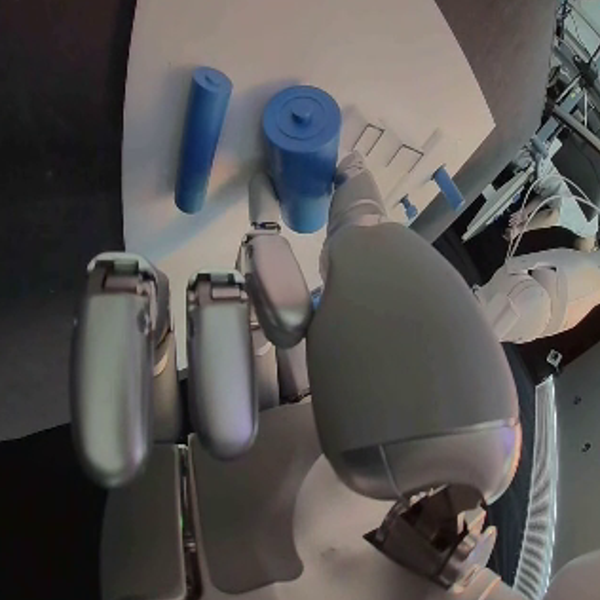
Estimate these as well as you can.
Of the thinner blue rod seen at column 202, row 139 and the spot at column 344, row 105, the one nearer the lens is the thinner blue rod seen at column 202, row 139.
Between the short fat blue cylinder seen at column 304, row 152 and the spot at column 122, row 236, the lens is nearest to the short fat blue cylinder seen at column 304, row 152.
Relative to the camera, the spot at column 192, row 192 sits at a depth of 96 mm.
For the spot at column 403, row 6 versus the spot at column 462, row 67, the deeper object is the spot at column 462, row 67.
The vector from the short fat blue cylinder seen at column 304, row 152 to the thinner blue rod seen at column 202, row 139 has a length of 38 mm.
